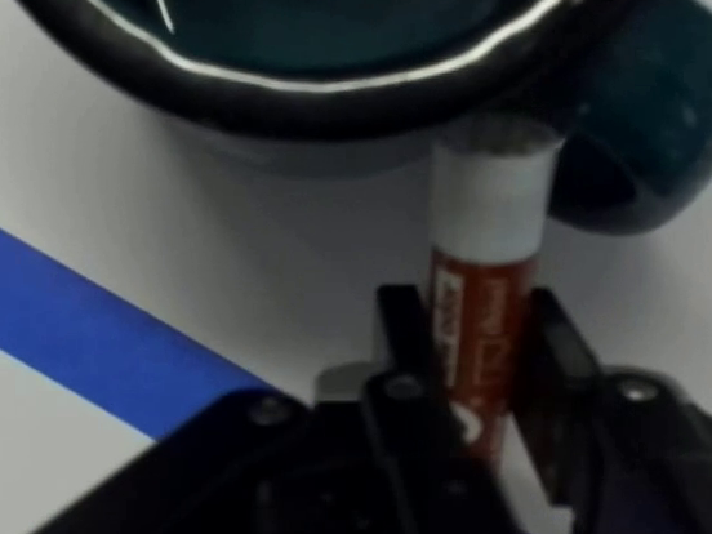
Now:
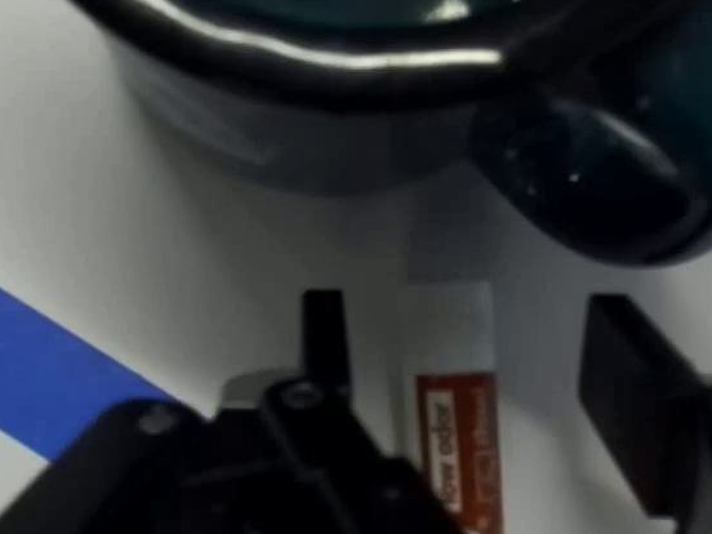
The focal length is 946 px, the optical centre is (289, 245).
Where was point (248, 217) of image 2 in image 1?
[254, 182]
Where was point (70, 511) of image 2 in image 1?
on the gripper
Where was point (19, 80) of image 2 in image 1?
[40, 60]
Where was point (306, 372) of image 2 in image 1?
on the gripper
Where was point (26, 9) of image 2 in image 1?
out of view
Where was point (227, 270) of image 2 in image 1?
[236, 232]
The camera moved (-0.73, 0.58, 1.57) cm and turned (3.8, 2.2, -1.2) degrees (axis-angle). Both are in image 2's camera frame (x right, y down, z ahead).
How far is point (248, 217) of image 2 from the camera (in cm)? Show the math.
Same point in image 1: (254, 182)
Lens distortion: small
Corrected for the turn = (254, 182) rotated by (-3.8, -2.2, 1.2) degrees = (218, 244)
Parallax in x = 218 − 248 = -30 px
Pixels from centre = 218 − 289 = -71 px
Depth = (focal length × move right − pixels from centre × move ahead) ÷ parallax = (946 × (-0.73) − (-71) × 1.57) ÷ (-30) = (-690.58 − (-111.47)) ÷ (-30) = -579.11 ÷ (-30) = 19.3 cm
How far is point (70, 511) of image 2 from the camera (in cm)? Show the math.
Same point in image 1: it moves with the camera, so can't triangulate
Estimated depth ≈ 10.1 cm
